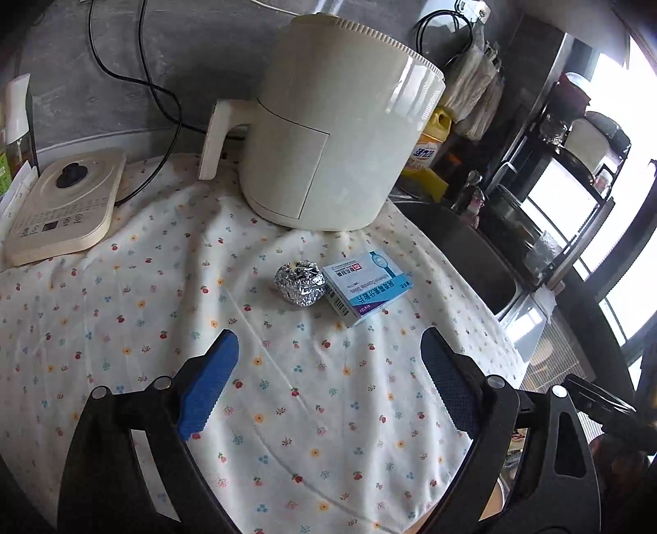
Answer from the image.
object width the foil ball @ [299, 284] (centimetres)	4.4
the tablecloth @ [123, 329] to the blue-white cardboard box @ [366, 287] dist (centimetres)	24.0
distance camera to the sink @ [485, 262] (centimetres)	58.3
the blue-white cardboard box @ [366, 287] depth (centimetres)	26.0
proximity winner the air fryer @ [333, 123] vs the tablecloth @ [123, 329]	tablecloth
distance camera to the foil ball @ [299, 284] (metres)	0.232
